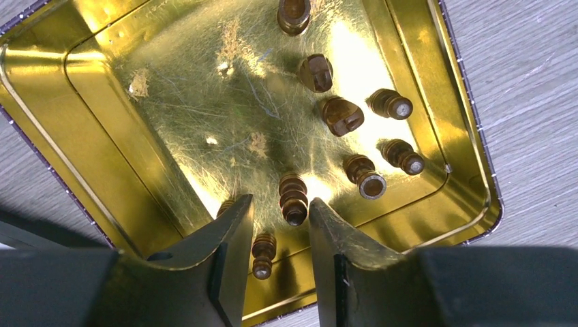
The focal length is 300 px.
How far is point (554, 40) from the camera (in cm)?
15.7
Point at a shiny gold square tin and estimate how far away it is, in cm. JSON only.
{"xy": [155, 98], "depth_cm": 16.5}
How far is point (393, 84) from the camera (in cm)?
16.2
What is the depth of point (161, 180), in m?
0.180
